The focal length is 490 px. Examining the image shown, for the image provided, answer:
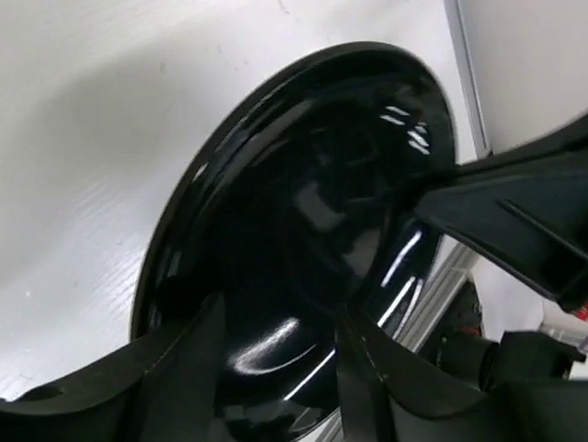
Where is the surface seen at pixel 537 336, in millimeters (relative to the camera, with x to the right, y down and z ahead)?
(252, 119, 500)

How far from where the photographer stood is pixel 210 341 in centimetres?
13.7

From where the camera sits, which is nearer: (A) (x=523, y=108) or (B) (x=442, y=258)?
(B) (x=442, y=258)

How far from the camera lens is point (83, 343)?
0.285m

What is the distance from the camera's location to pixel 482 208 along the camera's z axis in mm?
209

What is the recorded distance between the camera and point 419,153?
0.196m

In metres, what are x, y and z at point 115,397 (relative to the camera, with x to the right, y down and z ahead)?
(-0.026, 0.026, 0.071)

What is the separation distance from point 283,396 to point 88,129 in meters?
0.188

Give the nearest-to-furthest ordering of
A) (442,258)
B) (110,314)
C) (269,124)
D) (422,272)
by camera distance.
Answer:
(269,124), (422,272), (110,314), (442,258)

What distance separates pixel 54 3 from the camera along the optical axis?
0.859 feet

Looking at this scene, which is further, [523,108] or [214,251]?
[523,108]

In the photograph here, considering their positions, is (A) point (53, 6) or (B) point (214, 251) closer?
(B) point (214, 251)

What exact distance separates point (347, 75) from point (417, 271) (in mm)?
111

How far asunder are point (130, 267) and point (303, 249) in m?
0.163

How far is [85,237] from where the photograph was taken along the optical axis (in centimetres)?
28.2

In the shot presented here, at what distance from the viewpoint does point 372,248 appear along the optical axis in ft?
0.682

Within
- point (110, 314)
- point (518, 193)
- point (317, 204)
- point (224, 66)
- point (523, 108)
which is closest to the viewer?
point (317, 204)

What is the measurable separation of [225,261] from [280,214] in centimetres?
2.7

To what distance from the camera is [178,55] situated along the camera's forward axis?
0.316 m

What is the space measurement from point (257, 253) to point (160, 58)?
199mm

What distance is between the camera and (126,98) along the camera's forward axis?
11.55 inches

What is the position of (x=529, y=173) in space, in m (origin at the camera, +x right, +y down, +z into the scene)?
(0.096, -0.019, 0.200)

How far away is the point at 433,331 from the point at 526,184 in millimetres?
388
